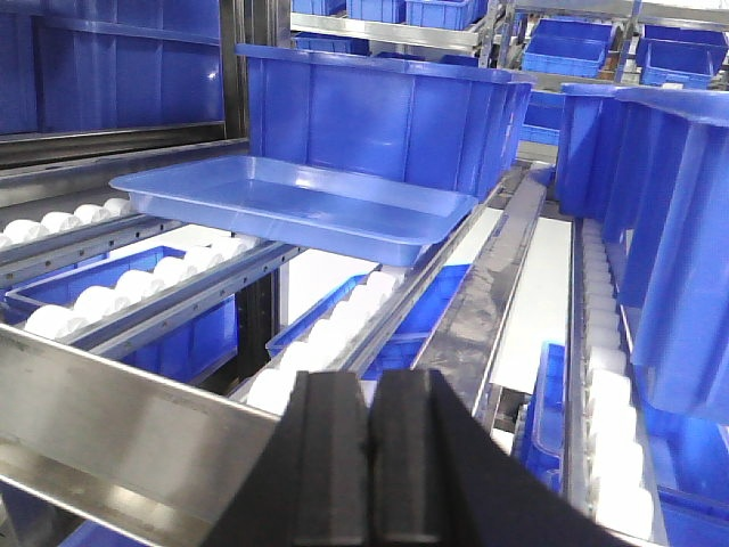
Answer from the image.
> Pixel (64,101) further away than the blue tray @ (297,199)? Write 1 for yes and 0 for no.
1
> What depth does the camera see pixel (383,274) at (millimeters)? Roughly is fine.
Roughly 474 mm from the viewpoint.
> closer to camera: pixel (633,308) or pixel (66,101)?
Pixel (633,308) is in front.
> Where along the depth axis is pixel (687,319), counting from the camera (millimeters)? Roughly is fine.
Roughly 314 mm from the viewpoint.
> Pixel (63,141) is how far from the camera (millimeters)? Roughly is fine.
Somewhere near 724 mm.
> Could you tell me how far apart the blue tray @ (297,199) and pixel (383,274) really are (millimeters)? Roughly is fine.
About 260 mm.
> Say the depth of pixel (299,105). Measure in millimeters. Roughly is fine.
772 mm.
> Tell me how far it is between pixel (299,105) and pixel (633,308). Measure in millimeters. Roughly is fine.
Close to 511 mm.
